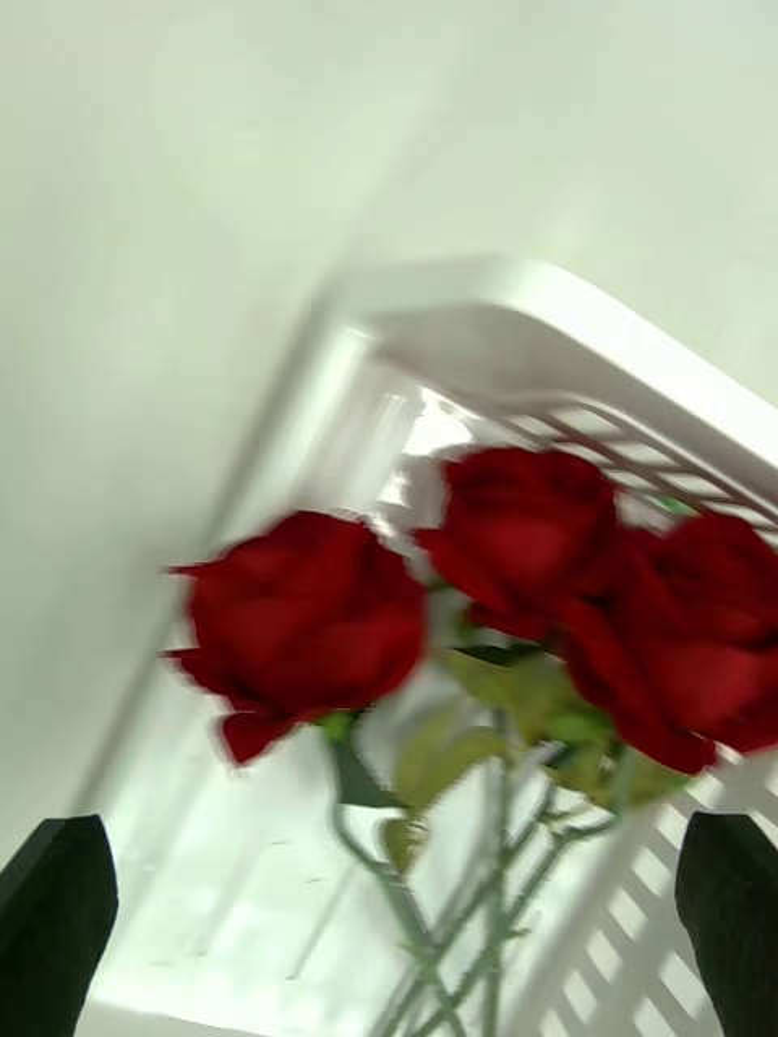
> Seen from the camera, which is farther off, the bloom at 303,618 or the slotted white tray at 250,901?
slotted white tray
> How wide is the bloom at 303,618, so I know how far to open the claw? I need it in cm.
7.4
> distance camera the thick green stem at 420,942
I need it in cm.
31.1
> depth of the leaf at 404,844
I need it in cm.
27.9
